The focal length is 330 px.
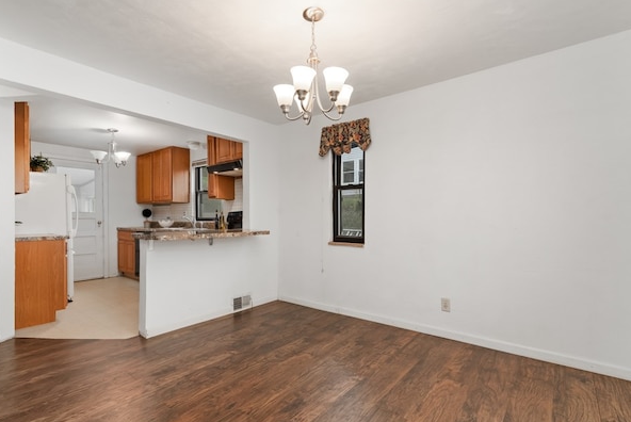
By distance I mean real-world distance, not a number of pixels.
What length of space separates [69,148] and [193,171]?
6.87 feet

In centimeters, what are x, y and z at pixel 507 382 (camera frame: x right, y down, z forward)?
(138, 123, 234)

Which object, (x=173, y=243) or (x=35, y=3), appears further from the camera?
(x=173, y=243)

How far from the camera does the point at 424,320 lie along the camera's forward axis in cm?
333

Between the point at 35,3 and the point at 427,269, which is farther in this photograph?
the point at 427,269

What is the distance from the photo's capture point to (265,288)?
176 inches

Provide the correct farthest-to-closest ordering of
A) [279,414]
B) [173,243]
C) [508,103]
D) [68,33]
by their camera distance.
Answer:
[173,243]
[508,103]
[68,33]
[279,414]

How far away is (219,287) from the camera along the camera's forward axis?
3.88 m

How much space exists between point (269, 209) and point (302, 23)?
8.74 ft

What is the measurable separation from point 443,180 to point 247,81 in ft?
7.00

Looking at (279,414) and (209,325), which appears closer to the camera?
(279,414)

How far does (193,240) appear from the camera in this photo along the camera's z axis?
3604 millimetres

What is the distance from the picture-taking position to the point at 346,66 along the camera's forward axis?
2.84 metres

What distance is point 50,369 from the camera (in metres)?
2.45

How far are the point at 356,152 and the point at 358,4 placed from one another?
2035 mm

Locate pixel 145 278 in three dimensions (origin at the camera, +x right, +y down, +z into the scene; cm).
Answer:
(-172, 69, 324)

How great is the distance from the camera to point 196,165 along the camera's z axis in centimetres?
626

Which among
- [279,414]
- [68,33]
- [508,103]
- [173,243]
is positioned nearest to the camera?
[279,414]

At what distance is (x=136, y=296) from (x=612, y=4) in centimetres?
589

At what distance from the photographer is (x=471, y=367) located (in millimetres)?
2576

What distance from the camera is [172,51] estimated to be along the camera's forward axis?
8.36ft

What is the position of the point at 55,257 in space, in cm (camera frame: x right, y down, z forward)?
(-293, 53, 360)

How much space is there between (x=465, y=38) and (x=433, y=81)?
2.54 feet
